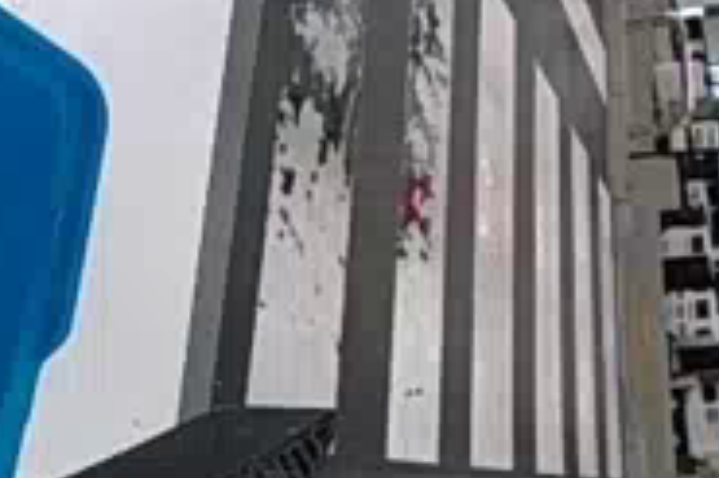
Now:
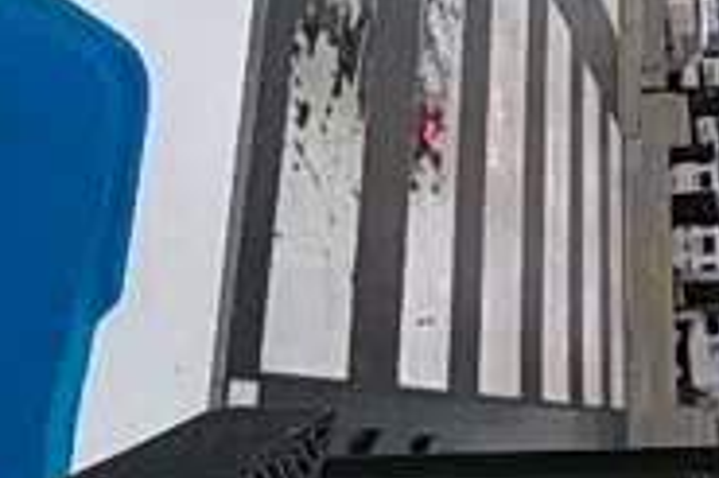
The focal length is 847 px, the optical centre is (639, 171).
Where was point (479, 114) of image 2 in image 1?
[467, 179]
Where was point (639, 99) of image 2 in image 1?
[628, 163]
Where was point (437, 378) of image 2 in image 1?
[427, 452]
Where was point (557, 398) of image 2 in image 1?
[552, 470]
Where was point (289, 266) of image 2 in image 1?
[273, 337]
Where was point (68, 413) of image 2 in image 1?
[8, 448]
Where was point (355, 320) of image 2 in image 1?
[342, 393]
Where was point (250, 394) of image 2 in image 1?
hidden
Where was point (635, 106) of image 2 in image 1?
[624, 170]
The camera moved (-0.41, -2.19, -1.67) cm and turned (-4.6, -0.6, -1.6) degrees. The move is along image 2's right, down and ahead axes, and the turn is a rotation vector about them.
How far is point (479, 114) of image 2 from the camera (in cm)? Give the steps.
Match in image 1: (467, 179)
Lens distortion: small
Corrected for the turn = (467, 179) rotated by (4.6, 0.6, 1.6) degrees = (477, 106)
Parallax in y = 106 - 114 = -8 px, too small to triangulate
Depth ~ 342.0 cm
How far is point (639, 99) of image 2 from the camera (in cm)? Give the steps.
Match in image 1: (628, 163)
Lens distortion: small
Corrected for the turn = (628, 163) rotated by (4.6, 0.6, 1.6) degrees = (638, 95)
Parallax in y = 95 - 99 = -4 px, too small to triangulate
Depth ~ 709.4 cm
